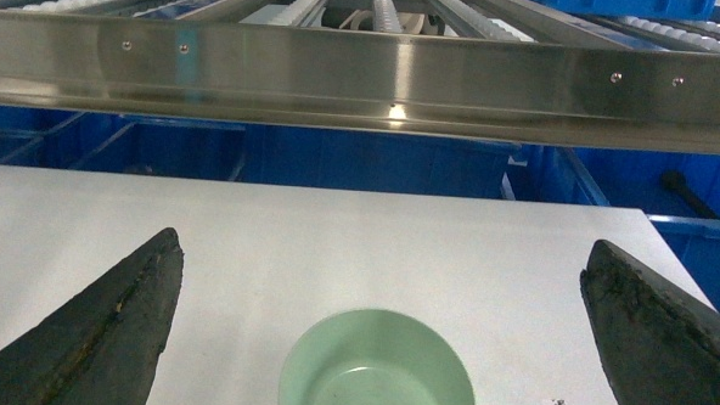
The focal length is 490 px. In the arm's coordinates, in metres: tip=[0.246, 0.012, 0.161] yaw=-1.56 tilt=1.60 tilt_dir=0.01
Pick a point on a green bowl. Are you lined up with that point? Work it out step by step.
Green bowl: pixel (376, 371)
Spot straight below the gripper: below the picture
Gap right in the picture: about 0.022 m
Gap up in the picture: about 0.148 m
Picture right, in the arm's axes = (cos(yaw), sin(yaw)) = (cos(-1.56), sin(-1.56)) = (0.011, -1.000)
Picture up, in the arm's axes = (-sin(yaw), cos(yaw)) = (1.000, 0.011)
Move = gap right * picture right + gap up * picture up = 0.022 * (0.011, -1.000) + 0.148 * (1.000, 0.011) = (0.148, -0.020) m
Goal = tip + move = (0.246, 0.012) + (0.148, -0.020) = (0.394, -0.008) m
Length of the move = sqrt(0.148^2 + (-0.020)^2) = 0.149 m
Lined up (within 0.02 m)? 0.149 >= 0.02, so no
